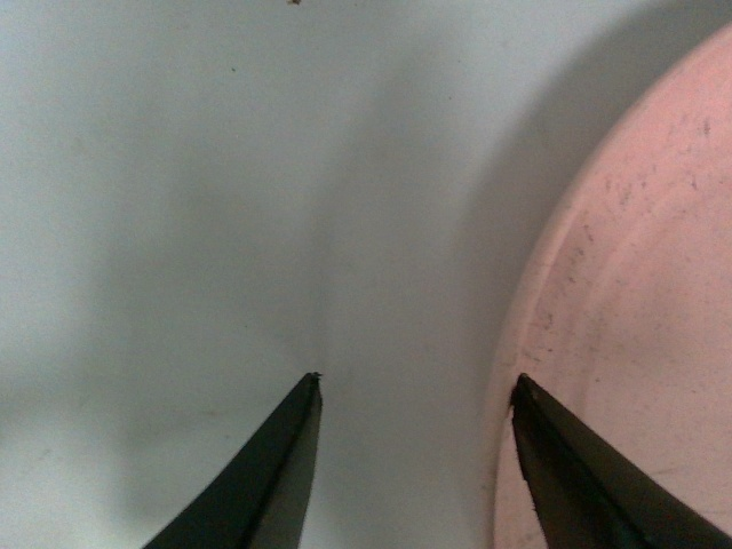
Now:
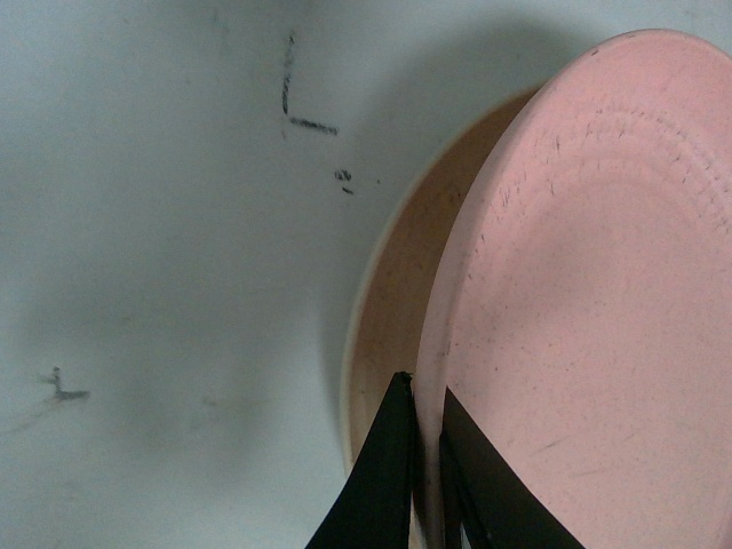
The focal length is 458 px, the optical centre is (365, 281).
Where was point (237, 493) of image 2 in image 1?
out of view
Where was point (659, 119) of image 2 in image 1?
out of view
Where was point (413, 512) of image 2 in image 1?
on the gripper
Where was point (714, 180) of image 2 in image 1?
out of view
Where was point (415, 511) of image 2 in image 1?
on the gripper
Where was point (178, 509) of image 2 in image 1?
out of view
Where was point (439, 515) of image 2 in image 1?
on the gripper
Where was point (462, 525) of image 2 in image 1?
on the gripper
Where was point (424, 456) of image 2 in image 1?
on the gripper
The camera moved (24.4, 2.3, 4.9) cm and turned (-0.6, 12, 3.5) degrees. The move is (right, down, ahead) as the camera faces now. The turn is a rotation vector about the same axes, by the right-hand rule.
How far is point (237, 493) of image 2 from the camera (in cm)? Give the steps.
Same point in image 1: out of view, so can't triangulate
Depth ≈ 13.9 cm
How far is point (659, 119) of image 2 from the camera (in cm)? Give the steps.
Same point in image 1: out of view, so can't triangulate
Depth ≈ 15.5 cm
